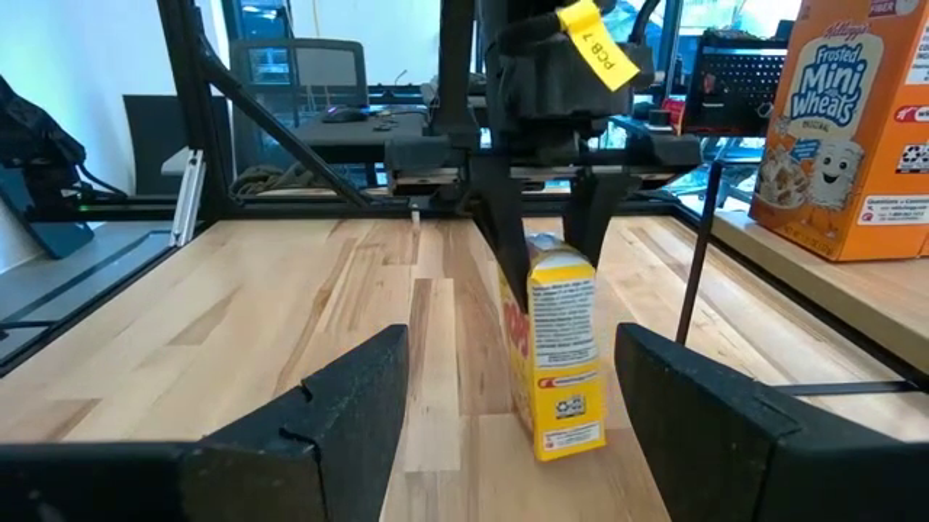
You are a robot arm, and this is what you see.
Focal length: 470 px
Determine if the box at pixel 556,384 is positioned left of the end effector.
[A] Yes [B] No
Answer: B
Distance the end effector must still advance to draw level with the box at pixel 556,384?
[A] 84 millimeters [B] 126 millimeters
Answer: B
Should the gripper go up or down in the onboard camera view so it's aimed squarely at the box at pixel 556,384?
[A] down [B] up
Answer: A
